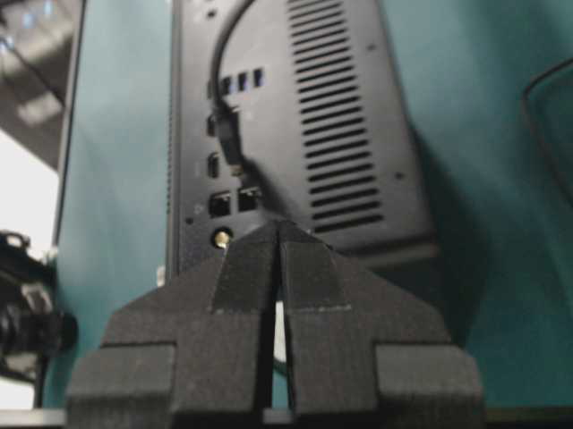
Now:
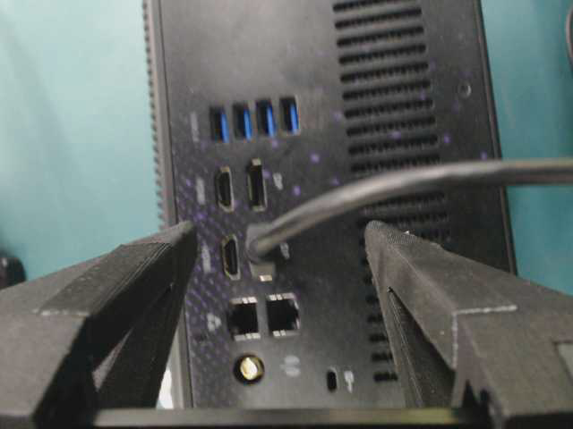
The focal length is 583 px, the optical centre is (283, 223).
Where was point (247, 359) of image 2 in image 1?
[221, 233]
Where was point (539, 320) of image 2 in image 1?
on the gripper
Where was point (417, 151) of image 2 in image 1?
[343, 86]
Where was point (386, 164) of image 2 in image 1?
[323, 98]
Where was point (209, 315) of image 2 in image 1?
[196, 204]
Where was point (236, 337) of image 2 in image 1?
[214, 218]
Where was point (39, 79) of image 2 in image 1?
[110, 181]
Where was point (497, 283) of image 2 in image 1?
on the gripper
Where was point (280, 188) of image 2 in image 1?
[251, 119]
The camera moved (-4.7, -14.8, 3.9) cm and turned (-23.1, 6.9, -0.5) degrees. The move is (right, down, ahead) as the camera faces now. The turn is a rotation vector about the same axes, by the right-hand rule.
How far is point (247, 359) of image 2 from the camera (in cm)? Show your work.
Same point in image 1: (221, 233)
Lens distortion: small
With the camera's turn undone = (221, 233) rotated by (23.1, -6.9, 0.5) degrees = (141, -18)
Parallax in y = -18 - 359 = -377 px
Pixels from centre = -18 - 223 = -241 px
Depth = (focal length * move down - pixels from centre * move ahead) / parallax = (583 * (-14.8) - (-241) * 3.9) / (-377) = (-8628.4 - (-939.9)) / (-377) = -7688.5 / (-377) = 20.4 cm
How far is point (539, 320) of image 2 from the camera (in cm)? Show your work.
Same point in image 1: it moves with the camera, so can't triangulate
Depth by eye: about 8.6 cm
